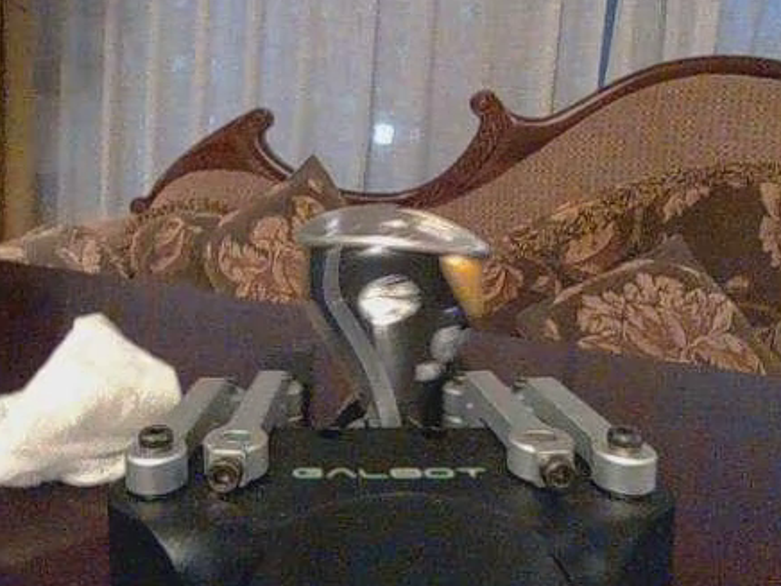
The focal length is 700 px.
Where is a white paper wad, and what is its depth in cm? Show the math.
Location: (67, 404)
Opposite edges: (16, 487), (129, 341)
Size in pixels = √((129 − 16)² + (487 − 341)²) = 185 px
Real size ≈ 6.9 cm
Depth = focal length × real size / size in pixels = 700 × 6.9 / 185 = 26.1 cm
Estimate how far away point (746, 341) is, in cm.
114.0
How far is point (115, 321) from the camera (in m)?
0.405
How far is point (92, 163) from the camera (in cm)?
261.4
